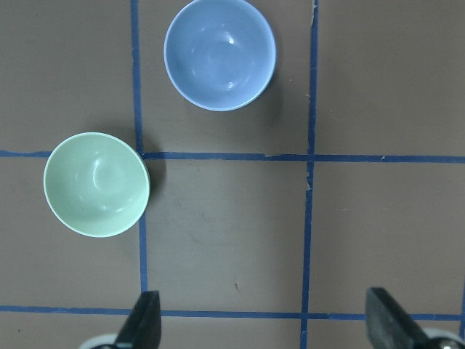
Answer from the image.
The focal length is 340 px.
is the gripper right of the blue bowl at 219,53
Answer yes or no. yes
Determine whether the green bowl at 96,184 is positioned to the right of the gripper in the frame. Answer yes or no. no
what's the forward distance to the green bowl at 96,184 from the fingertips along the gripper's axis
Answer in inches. 12.2 inches
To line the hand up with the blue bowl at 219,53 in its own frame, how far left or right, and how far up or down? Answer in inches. left 1.3 inches, up 7.3 inches
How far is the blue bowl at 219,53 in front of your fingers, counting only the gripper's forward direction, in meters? 0.308 meters
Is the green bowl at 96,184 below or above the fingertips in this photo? above
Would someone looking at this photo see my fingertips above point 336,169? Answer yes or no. no
